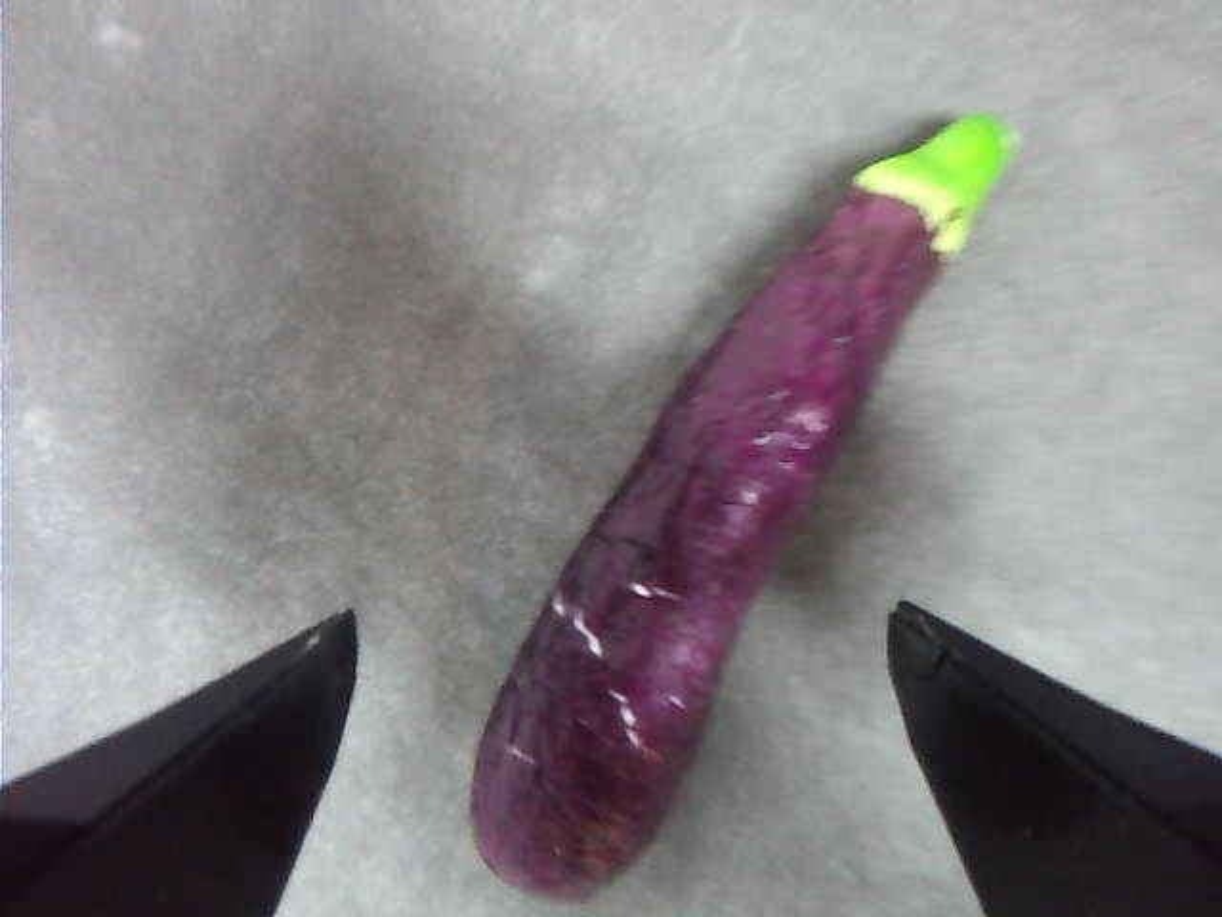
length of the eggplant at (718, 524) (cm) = 15.8
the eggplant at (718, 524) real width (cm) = 3.3
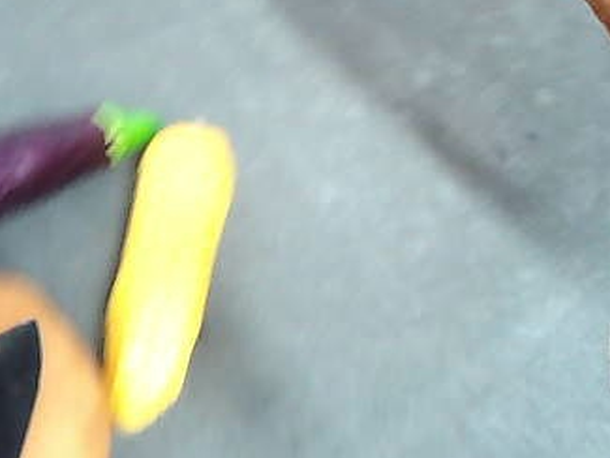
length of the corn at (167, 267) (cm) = 14.0
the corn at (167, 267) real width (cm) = 4.0
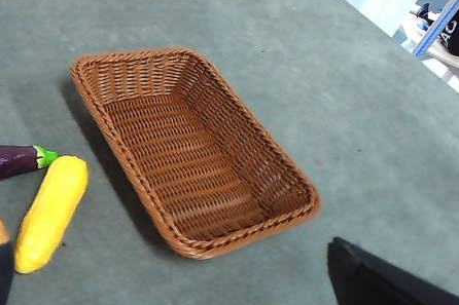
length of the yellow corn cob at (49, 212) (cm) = 12.8
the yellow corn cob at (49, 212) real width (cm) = 4.0
